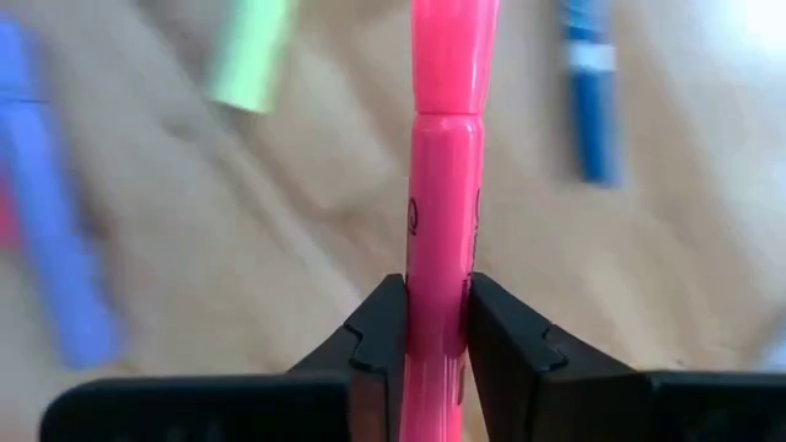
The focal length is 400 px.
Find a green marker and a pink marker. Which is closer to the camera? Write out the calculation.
Green marker: pixel (243, 80), depth ≈ 13.9 cm
Pink marker: pixel (455, 23), depth ≈ 7.1 cm
Depths: 7.1 < 13.9
Closer to the camera: pink marker
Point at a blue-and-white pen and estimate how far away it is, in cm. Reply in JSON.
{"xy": [582, 36], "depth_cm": 16.5}
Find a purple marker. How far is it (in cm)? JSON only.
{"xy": [64, 262], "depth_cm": 13.9}
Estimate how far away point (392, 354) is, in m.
0.07
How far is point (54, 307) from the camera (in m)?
0.14
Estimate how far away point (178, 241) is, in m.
0.15
